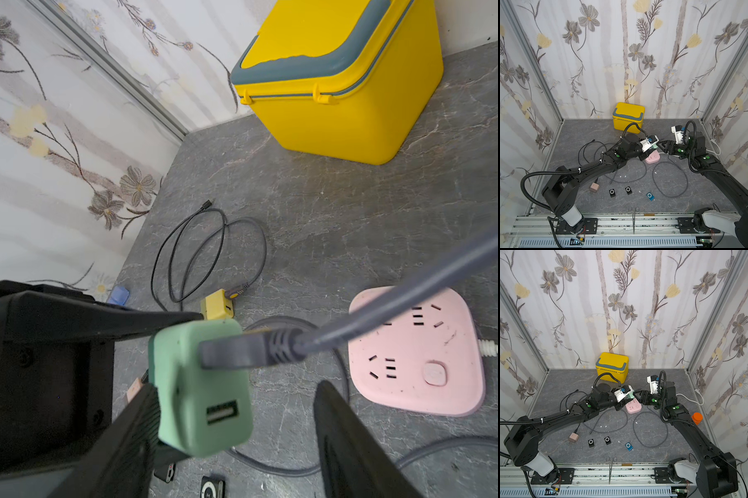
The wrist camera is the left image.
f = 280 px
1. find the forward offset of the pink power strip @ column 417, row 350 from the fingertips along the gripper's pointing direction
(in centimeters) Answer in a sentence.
To be level with the pink power strip @ column 417, row 350, the gripper must still advance 11.0 cm.
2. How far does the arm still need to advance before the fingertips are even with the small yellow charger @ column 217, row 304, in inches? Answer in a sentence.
To be level with the small yellow charger @ column 217, row 304, the gripper must still advance 10.6 in.
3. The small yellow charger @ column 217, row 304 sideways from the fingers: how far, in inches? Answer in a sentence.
Seen from the wrist camera, the small yellow charger @ column 217, row 304 is offset from the fingertips by 0.9 in left.
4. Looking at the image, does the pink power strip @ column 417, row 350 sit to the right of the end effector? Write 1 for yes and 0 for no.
1
